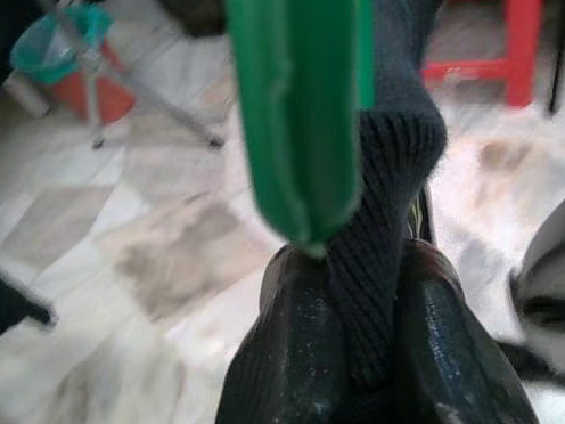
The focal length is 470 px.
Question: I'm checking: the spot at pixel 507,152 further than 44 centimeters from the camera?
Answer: yes

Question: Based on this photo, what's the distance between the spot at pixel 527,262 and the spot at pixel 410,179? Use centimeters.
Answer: around 48.1 centimeters

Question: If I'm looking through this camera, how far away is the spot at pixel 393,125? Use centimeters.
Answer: around 6.3 centimeters

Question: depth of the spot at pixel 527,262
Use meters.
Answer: around 0.471 meters

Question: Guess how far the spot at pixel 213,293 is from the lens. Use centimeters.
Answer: around 104.1 centimeters

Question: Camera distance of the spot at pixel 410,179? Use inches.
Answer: around 2.5 inches

